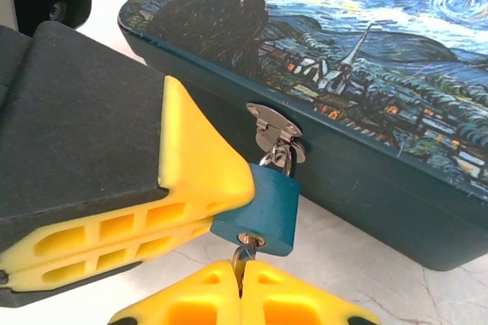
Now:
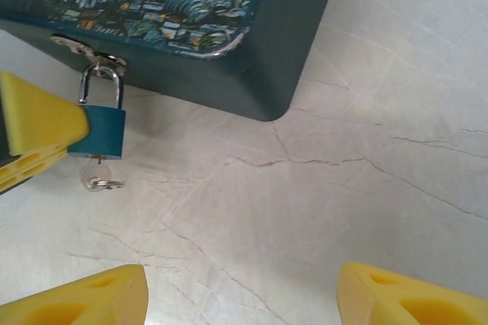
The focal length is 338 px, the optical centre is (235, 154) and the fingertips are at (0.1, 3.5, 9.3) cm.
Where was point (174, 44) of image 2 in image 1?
[480, 186]
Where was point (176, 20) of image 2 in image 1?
[479, 156]
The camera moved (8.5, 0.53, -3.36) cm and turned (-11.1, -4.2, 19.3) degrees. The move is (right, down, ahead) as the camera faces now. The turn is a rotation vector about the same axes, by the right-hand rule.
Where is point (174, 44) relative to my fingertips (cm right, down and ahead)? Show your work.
Match in image 1: (480, 186)
Lens distortion: small
Corrected for the turn = (480, 186) rotated by (11.1, 4.2, -19.3) degrees = (512, 27)
Disparity in x = 512 - 174 = 338 px
Pixels from centre = 512 - 235 = 277 px
Depth = (focal length * move right - pixels from centre * move ahead) / disparity = (338 * 8.5 - 277 * (-3.36)) / 338 = (2873 - (-930.72)) / 338 = 3803.72 / 338 = 11.3 cm
Right of the camera = (x - centre x) * depth / focal length = (174 - 235) * 11.3 / 338 = -2.0 cm
Down from the camera = (y - centre y) * depth / focal length = (44 - 154) * 11.3 / 338 = -3.7 cm
From the fingertips = (right, down, depth) - fingertips = (-2.0, -3.7, 11.3) - (0.1, 3.5, 9.3) = (-2.1, -7.2, 2.0) cm
Between the fingers? no
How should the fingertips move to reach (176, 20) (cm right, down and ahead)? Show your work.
Match in image 1: (479, 156)
Lens distortion: small
Corrected for the turn = (479, 156) rotated by (11.1, 4.2, -19.3) degrees = (504, -6)
Disparity in x = 504 - 176 = 328 px
Pixels from centre = 504 - 235 = 269 px
Depth = (focal length * move right - pixels from centre * move ahead) / disparity = (338 * 8.5 - 269 * (-3.36)) / 328 = (2873 - (-903.84)) / 328 = 3776.84 / 328 = 11.5 cm
Right of the camera = (x - centre x) * depth / focal length = (176 - 235) * 11.5 / 338 = -2.0 cm
Down from the camera = (y - centre y) * depth / focal length = (20 - 154) * 11.5 / 338 = -4.6 cm
From the fingertips = (right, down, depth) - fingertips = (-2.0, -4.6, 11.5) - (0.1, 3.5, 9.3) = (-2.1, -8.1, 2.2) cm
Between the fingers? no
